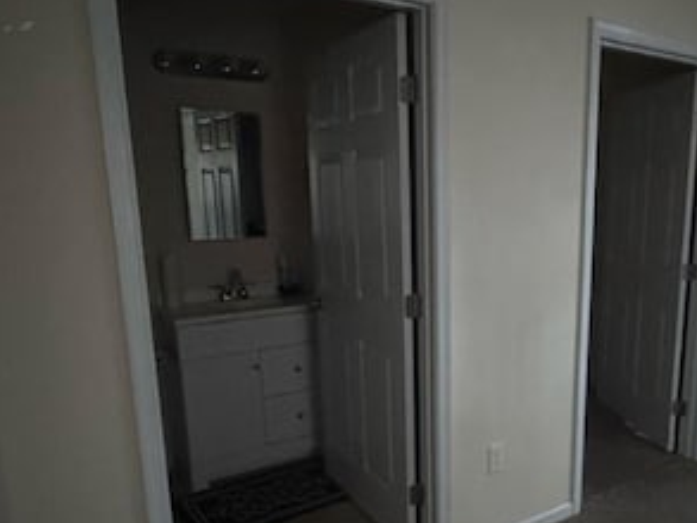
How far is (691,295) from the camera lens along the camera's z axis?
262 cm

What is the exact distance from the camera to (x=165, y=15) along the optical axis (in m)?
3.03

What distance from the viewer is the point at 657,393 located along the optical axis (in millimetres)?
2820

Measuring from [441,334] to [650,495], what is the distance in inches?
57.8

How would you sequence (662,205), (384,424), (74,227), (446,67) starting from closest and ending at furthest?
(74,227)
(446,67)
(384,424)
(662,205)

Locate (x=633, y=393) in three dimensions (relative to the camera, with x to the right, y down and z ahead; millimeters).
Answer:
(1741, 802, 3025)

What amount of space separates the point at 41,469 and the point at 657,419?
2.86 metres

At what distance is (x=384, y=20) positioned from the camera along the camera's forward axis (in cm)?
199

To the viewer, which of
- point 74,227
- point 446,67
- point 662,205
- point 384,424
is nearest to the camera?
point 74,227

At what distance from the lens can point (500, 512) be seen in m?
2.12

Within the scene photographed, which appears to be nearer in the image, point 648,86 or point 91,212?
point 91,212

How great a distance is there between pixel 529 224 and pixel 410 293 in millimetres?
537

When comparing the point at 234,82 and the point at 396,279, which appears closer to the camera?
the point at 396,279

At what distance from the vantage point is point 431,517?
202 centimetres

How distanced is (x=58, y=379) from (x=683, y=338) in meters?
2.74

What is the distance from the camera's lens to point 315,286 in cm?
293

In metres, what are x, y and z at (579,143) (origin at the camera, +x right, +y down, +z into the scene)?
(0.93, -0.46, 2.12)

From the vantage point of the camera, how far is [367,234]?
7.27 ft

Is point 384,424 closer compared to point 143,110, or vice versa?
point 384,424

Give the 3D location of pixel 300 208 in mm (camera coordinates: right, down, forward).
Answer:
(-212, -276, 3346)

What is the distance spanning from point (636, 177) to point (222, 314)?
2323 mm

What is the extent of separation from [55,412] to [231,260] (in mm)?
1776

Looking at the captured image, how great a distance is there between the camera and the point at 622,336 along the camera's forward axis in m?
3.15
